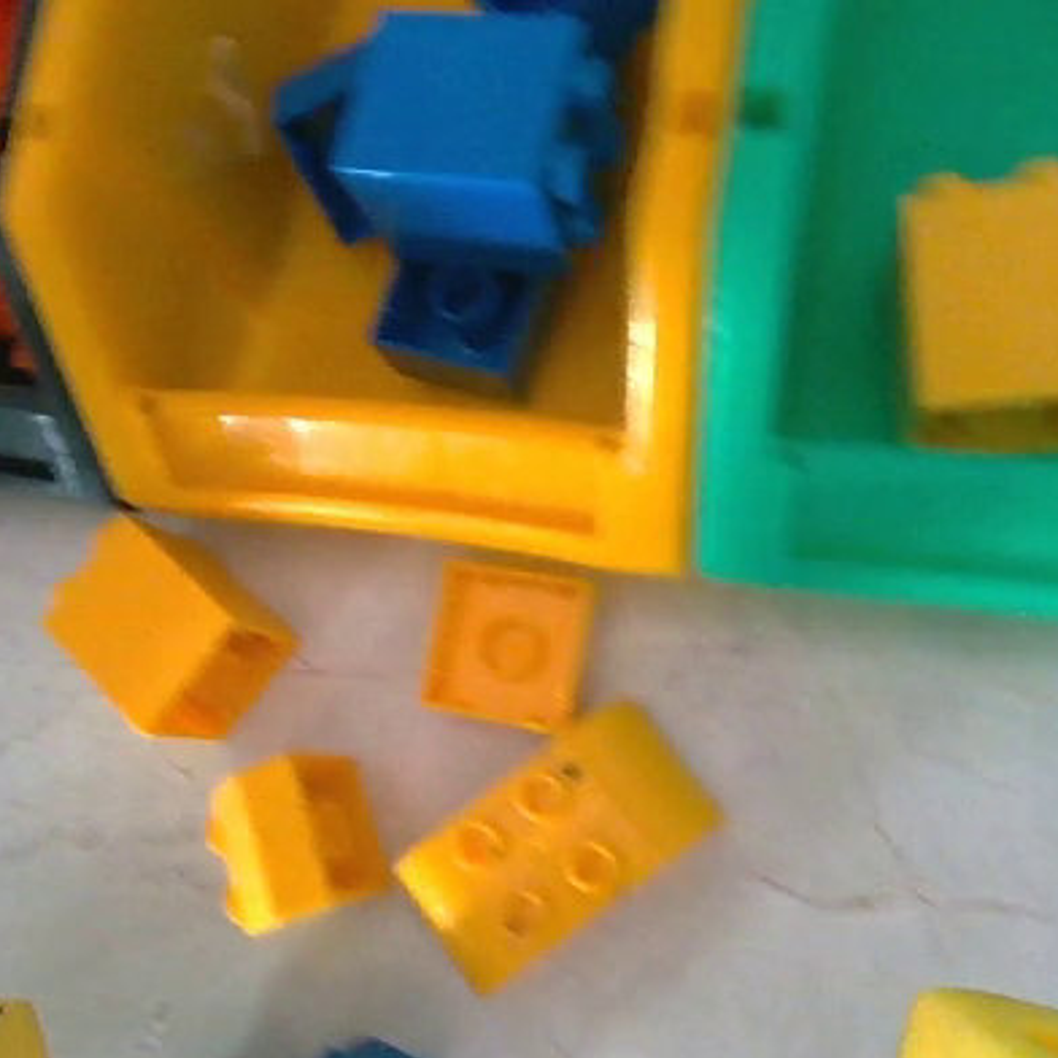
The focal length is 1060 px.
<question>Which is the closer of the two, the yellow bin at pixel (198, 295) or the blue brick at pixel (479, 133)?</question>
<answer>the blue brick</answer>
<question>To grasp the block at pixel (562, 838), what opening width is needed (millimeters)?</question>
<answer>30mm</answer>
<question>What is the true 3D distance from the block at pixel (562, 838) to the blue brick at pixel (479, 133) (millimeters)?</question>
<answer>127mm</answer>
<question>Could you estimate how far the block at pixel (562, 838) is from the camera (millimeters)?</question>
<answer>202mm</answer>
